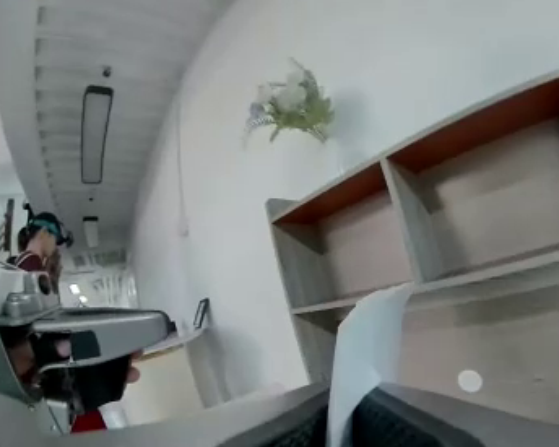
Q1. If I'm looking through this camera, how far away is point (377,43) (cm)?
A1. 53.1 cm

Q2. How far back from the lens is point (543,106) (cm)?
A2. 21.4 cm

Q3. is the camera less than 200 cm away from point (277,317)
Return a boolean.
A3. true

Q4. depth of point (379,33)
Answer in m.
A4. 0.527 m

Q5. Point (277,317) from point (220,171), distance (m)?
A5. 0.716 m

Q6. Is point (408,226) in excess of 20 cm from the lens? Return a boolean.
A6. true

